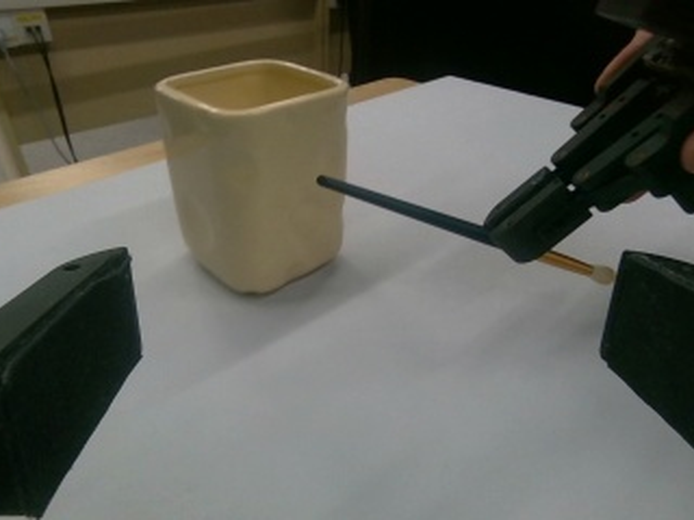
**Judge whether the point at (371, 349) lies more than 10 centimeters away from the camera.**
Yes

